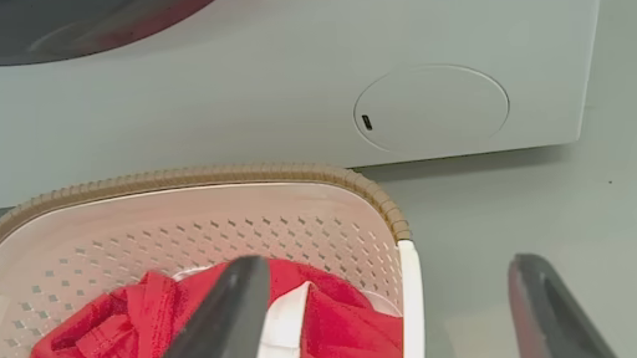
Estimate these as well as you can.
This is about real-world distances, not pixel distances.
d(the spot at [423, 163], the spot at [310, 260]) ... 149 mm.
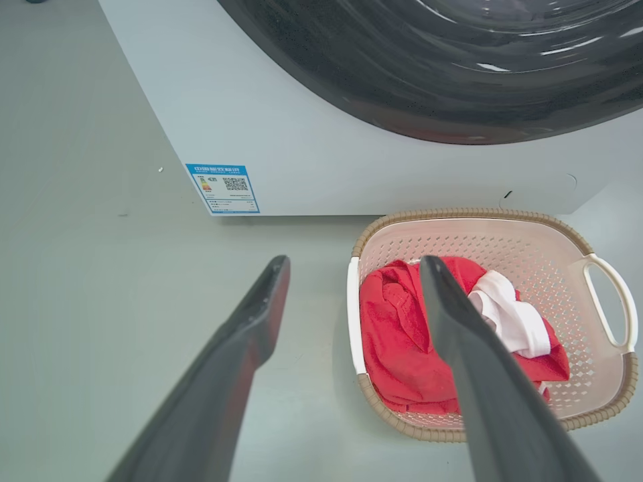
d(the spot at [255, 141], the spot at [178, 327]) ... 267 mm.
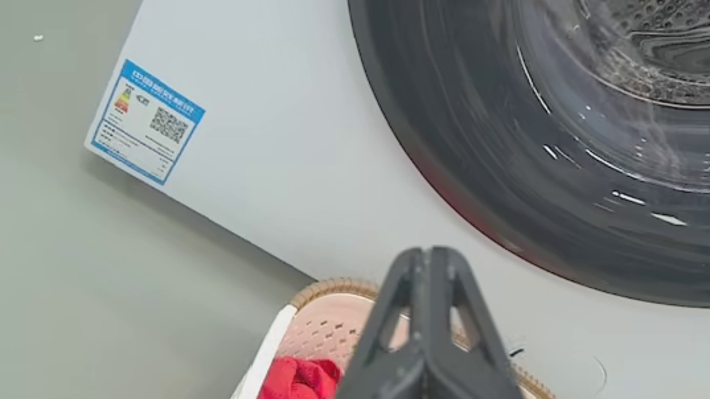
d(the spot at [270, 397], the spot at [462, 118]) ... 245 mm.
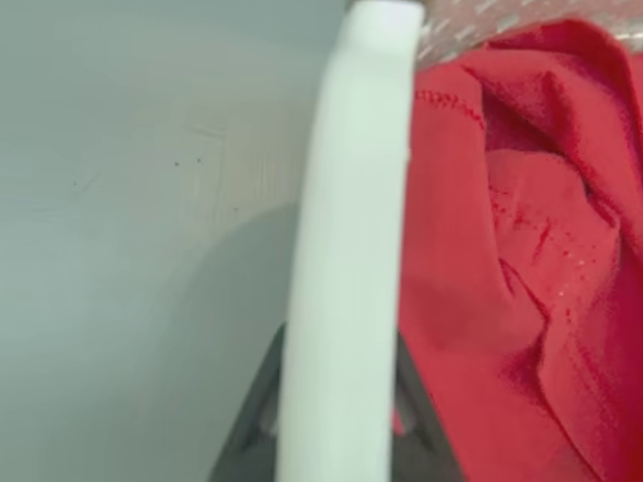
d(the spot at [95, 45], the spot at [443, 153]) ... 126 mm.
